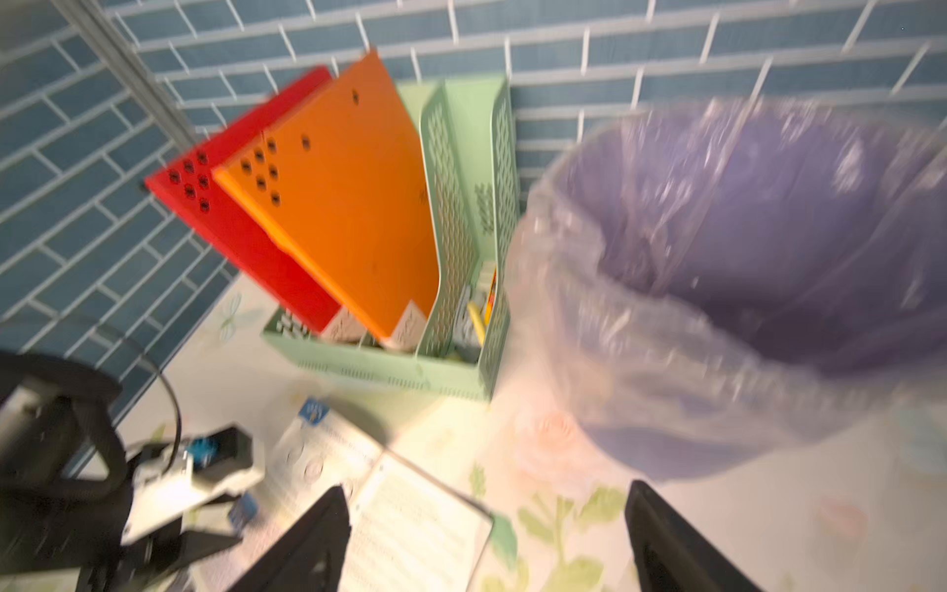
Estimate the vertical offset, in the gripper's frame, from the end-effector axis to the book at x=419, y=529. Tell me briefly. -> 0.295 m down.
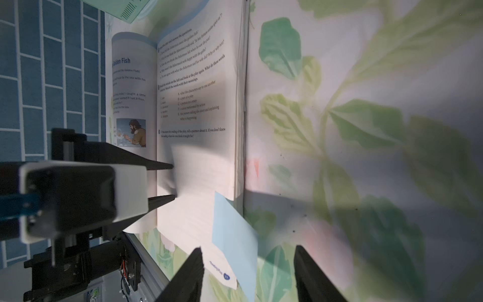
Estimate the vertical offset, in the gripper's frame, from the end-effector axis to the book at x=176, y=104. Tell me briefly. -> 0.045 m up.
